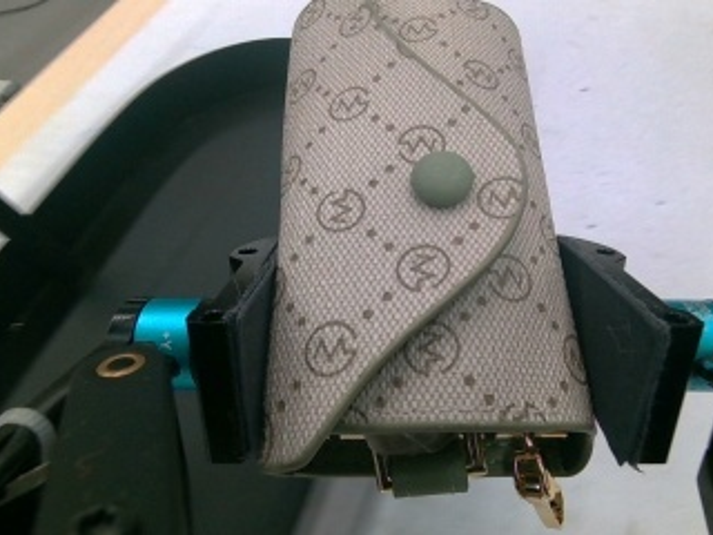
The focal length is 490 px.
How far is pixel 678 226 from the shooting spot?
201 millimetres

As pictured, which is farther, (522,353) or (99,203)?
(99,203)

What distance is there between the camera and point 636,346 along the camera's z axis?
0.07 m

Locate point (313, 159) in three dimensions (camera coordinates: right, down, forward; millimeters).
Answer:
(-7, -19, 84)

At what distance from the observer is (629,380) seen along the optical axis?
0.07 m

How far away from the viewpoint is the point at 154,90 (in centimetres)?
24.8

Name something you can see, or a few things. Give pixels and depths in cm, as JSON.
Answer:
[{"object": "grey snap button", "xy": [442, 179], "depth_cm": 7.3}, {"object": "pouch", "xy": [424, 244], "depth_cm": 7.2}, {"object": "gold clasp", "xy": [538, 487], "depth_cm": 7.4}]

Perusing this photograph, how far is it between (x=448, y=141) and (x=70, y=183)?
8.15 inches

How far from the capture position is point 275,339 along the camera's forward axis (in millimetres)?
80

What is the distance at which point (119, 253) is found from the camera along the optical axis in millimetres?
231

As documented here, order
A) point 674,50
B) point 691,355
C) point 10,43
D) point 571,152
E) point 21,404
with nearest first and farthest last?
point 691,355, point 21,404, point 571,152, point 674,50, point 10,43

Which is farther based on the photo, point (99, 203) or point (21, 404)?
point (99, 203)

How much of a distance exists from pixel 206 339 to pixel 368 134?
0.04 m

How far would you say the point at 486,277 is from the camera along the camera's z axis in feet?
0.24

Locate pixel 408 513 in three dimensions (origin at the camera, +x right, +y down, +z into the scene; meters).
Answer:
(0.017, 0.081, 0.158)

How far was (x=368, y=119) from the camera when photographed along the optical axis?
0.08 m

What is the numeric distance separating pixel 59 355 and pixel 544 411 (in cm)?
20.5

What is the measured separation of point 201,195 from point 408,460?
0.652 ft
